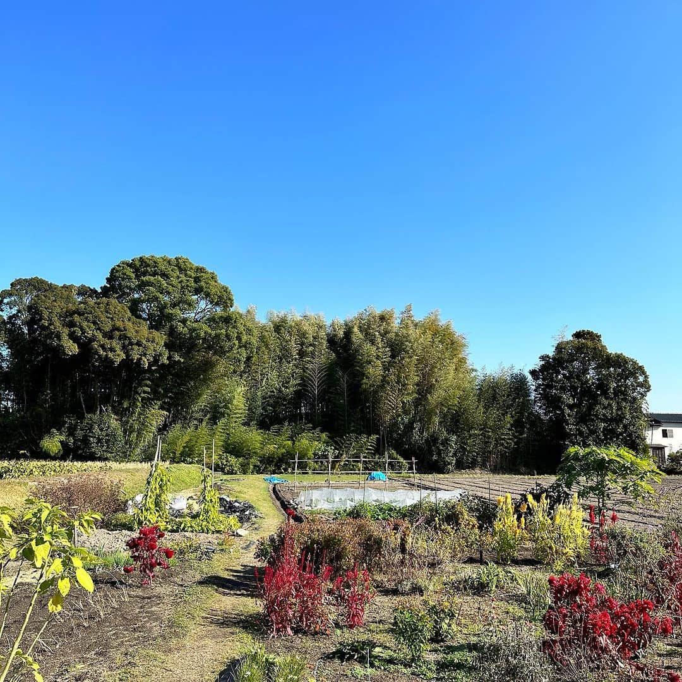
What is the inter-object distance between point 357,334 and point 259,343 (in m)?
3.91

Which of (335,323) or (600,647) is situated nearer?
(600,647)

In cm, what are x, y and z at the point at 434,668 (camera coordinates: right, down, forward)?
(58, 204, 316)

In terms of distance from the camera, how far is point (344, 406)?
2044 centimetres

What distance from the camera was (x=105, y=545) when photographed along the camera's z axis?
20.7 ft

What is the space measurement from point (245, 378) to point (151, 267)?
6.29 m

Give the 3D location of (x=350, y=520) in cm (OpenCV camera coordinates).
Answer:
(11, 197, 557)

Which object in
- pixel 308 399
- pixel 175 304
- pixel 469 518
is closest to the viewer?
pixel 469 518

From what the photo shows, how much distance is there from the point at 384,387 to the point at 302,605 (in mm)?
15752

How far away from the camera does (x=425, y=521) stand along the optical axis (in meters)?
6.51

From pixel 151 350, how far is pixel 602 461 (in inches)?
498

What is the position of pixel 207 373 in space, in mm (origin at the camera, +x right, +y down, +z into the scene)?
(-4655, 1134, 17703)

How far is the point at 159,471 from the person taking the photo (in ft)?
22.1

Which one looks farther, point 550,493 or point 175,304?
point 175,304

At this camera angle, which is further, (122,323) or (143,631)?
(122,323)

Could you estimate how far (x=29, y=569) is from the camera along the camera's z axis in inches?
204

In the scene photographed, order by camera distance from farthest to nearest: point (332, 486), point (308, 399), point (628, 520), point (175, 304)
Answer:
1. point (308, 399)
2. point (175, 304)
3. point (332, 486)
4. point (628, 520)

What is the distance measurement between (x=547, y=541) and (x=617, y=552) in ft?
2.42

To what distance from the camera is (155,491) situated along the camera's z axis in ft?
22.6

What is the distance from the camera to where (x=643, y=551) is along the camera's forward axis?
17.3 feet

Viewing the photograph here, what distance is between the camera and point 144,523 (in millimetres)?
6820

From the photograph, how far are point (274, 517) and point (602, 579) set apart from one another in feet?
19.2

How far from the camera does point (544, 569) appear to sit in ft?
17.7
